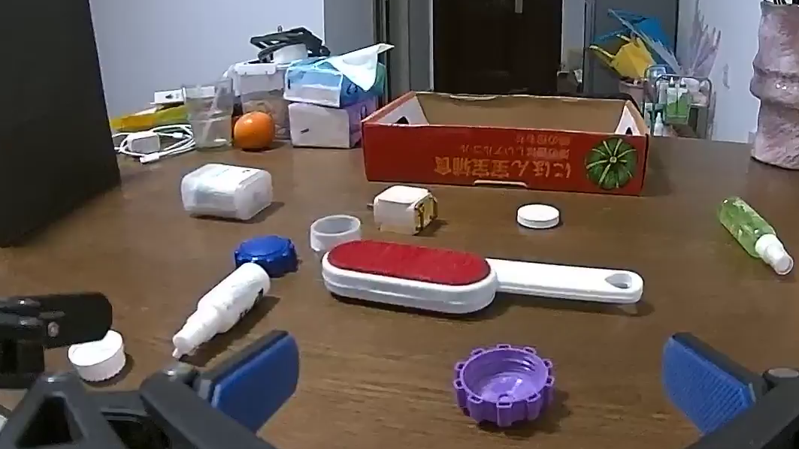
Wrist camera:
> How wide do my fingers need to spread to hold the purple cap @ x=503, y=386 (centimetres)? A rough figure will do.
5cm
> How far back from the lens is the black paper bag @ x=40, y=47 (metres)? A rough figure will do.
0.51m
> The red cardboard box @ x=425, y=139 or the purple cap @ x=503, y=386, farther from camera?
The red cardboard box
